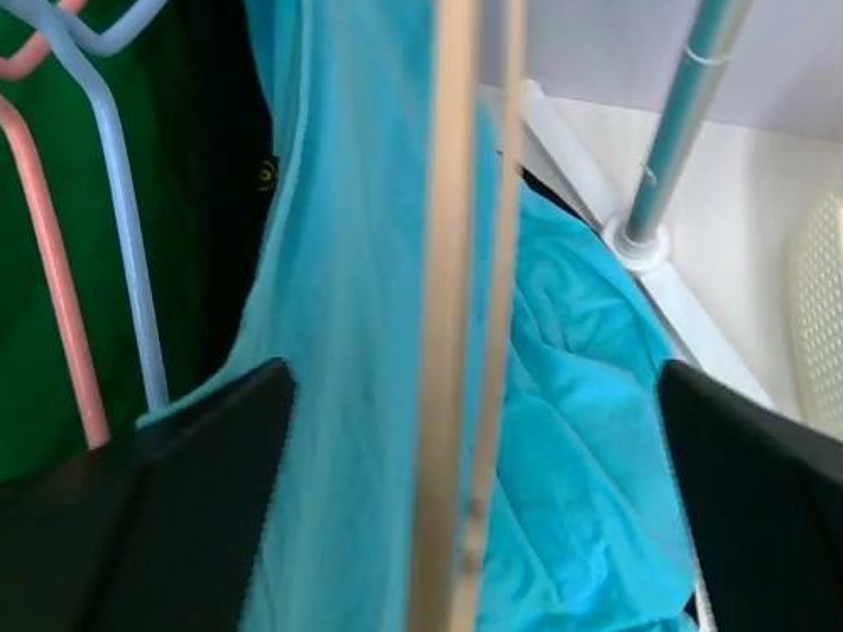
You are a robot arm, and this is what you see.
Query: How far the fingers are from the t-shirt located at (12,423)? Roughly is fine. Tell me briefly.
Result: The separation between the fingertips and the t-shirt located at (12,423) measures 10 centimeters.
